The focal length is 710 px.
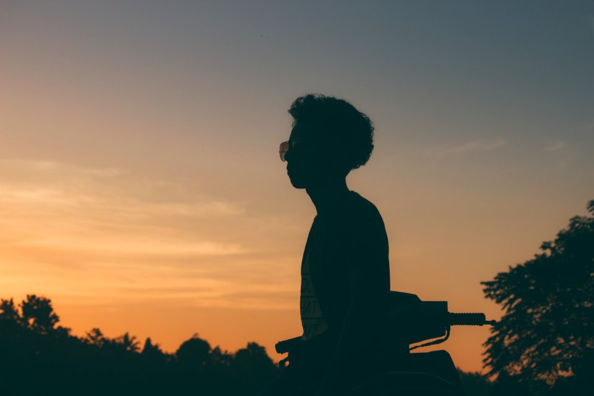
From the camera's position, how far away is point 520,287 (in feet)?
131

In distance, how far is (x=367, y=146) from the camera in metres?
3.85

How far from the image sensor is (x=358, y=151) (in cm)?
380

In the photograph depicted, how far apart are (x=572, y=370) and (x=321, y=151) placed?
38310 millimetres

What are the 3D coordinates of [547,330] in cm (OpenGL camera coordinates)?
(1361, -716, -3853)

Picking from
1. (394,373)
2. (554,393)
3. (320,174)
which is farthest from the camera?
(554,393)

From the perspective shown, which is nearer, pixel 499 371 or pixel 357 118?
pixel 357 118

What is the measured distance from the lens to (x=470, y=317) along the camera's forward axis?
332 centimetres

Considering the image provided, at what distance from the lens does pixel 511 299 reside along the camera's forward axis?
130ft

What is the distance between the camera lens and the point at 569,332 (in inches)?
1511

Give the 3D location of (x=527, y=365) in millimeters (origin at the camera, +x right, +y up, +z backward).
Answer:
(12316, -8977, -37969)

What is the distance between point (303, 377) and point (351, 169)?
1129 millimetres

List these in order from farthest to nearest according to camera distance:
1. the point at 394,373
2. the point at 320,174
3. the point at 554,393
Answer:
the point at 554,393 > the point at 320,174 > the point at 394,373

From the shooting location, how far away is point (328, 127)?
377 centimetres

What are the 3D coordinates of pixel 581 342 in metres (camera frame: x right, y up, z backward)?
(15.26, -7.74, -38.06)

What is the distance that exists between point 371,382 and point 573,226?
40.4m

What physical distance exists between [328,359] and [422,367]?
43 centimetres

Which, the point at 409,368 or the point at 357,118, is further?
the point at 357,118

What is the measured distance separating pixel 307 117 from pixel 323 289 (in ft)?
3.37

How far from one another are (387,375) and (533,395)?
3965 cm

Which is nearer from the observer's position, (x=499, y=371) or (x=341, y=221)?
(x=341, y=221)

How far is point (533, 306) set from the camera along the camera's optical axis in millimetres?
39281
